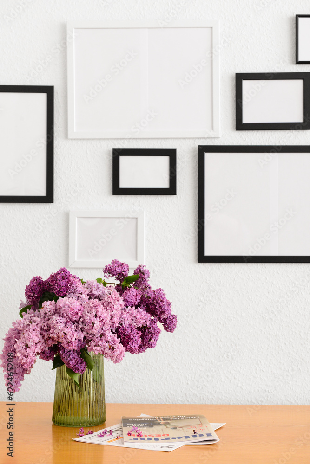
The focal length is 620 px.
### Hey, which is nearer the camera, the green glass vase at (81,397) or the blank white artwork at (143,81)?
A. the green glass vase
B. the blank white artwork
A

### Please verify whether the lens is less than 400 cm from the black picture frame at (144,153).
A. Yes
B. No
A

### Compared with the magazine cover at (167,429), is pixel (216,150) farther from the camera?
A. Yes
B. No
A

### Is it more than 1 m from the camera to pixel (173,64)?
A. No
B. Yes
B

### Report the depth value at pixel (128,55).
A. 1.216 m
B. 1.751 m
B

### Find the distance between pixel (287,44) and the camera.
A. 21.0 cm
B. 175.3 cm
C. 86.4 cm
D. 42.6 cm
B

